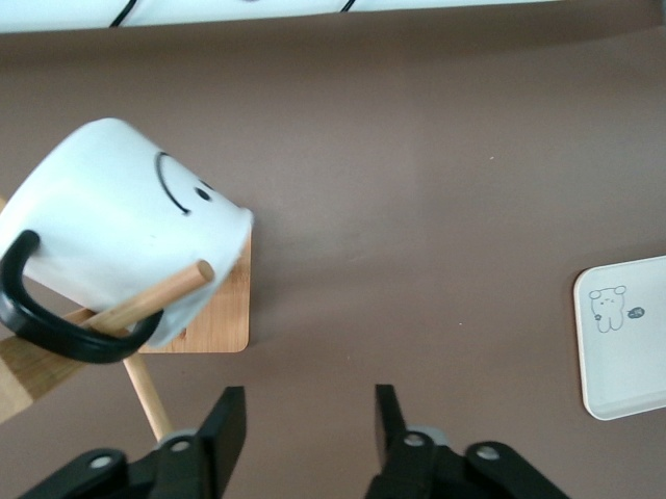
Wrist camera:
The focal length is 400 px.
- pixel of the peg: (156, 296)
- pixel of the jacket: Not in frame
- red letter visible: No
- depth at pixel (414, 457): 11 centimeters
